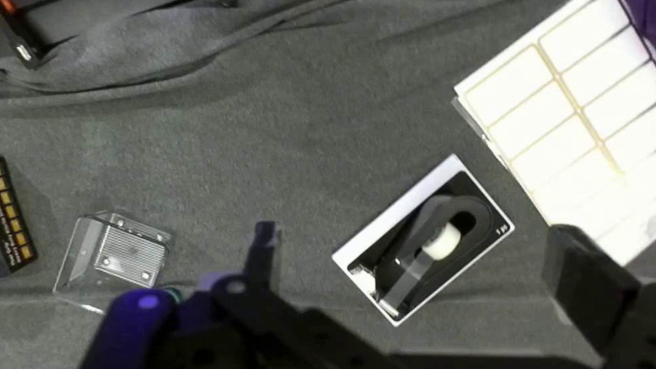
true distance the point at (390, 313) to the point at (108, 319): 21.9 inches
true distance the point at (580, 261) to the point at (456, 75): 19.1 inches
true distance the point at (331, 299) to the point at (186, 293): 7.2 inches
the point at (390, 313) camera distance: 24.6 inches
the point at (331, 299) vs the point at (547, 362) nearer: the point at (547, 362)
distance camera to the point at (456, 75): 23.4 inches
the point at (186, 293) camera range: 24.4 inches
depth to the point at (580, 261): 5.5 inches
